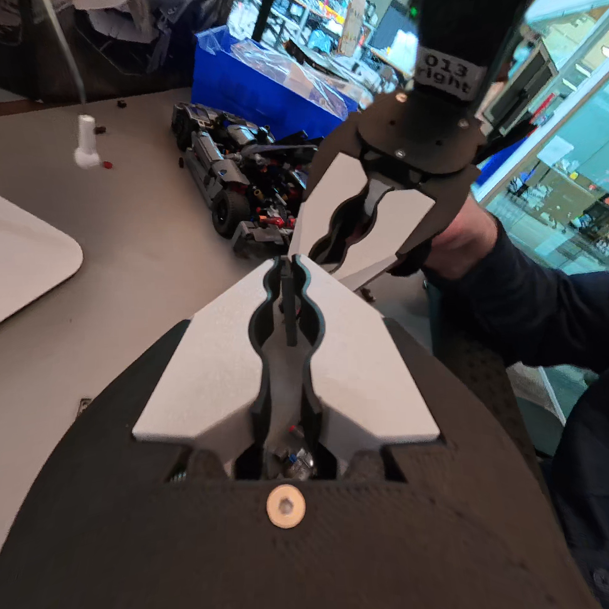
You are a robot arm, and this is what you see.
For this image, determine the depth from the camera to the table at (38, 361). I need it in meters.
0.171 meters
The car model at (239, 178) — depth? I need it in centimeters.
30.5 centimeters
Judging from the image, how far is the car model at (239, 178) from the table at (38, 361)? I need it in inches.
8.9 inches
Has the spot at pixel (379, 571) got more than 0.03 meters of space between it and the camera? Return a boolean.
true
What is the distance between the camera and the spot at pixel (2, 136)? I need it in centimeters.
25.8 centimeters
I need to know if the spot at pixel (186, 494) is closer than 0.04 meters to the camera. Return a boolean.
false
